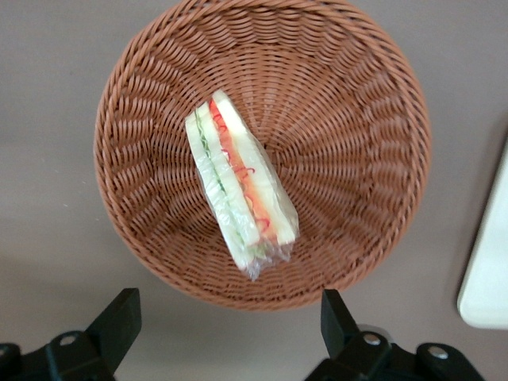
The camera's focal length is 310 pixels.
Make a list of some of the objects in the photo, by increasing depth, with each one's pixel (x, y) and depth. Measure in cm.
wrapped sandwich: [257, 220], 22.0 cm
brown wicker basket: [340, 113], 29.3 cm
white plastic tray: [482, 300], 37.1 cm

